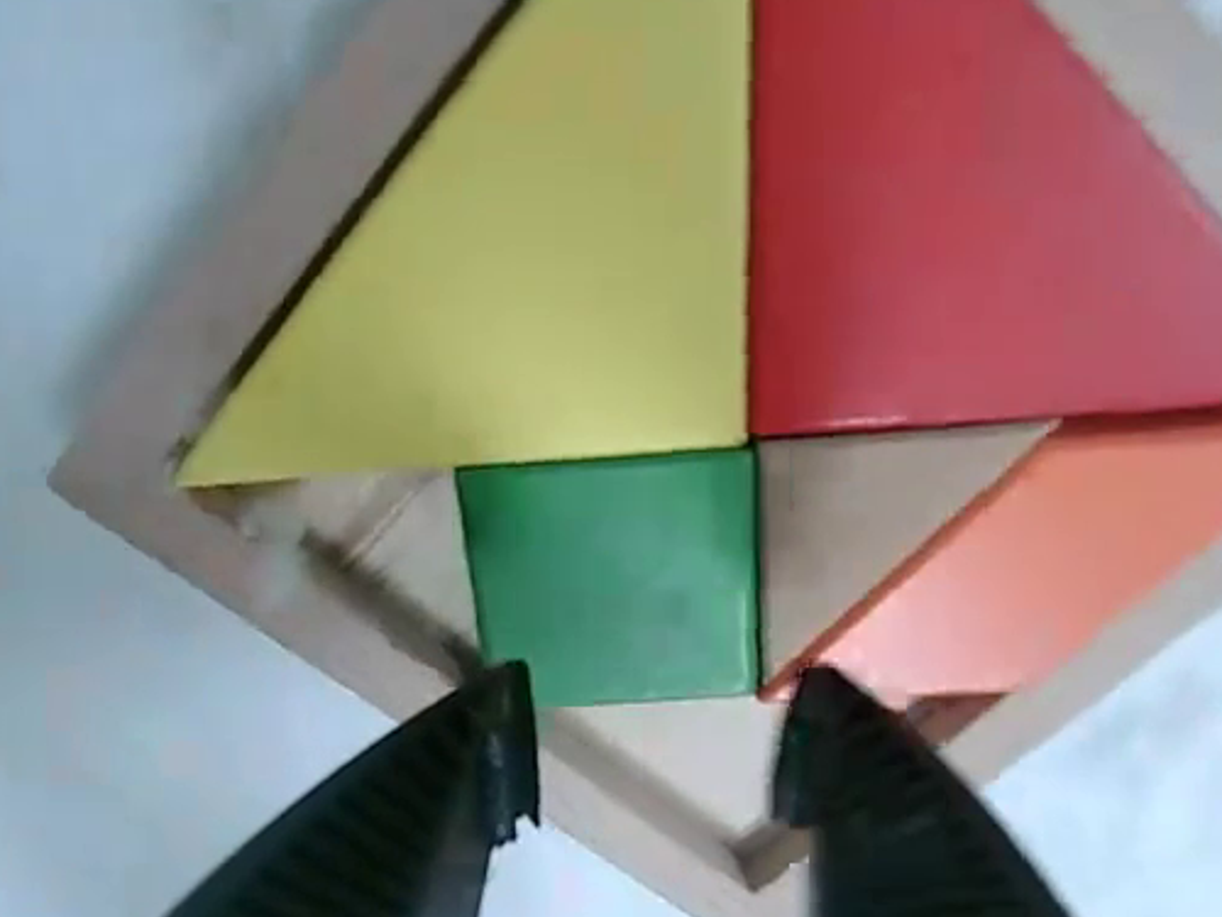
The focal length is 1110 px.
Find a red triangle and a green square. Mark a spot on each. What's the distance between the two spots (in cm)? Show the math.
Red triangle: at (961, 209), depth ~ 13.4 cm
Green square: at (612, 575), depth ~ 15.5 cm
Offset in the image plane ~ 6.1 cm
Depth offset = 15.5 - 13.4 = 2.1 cm
Total distance = sqrt(offset in the image plane**2 + depth offset**2) = sqrt(6.1**2 + 2.1**2) = 6.5 cm
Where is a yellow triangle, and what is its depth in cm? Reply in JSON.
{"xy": [546, 257], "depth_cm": 13.3}
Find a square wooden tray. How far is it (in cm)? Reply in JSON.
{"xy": [182, 368], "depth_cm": 14.3}
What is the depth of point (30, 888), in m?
0.190
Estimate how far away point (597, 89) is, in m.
0.125
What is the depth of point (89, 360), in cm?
14.8
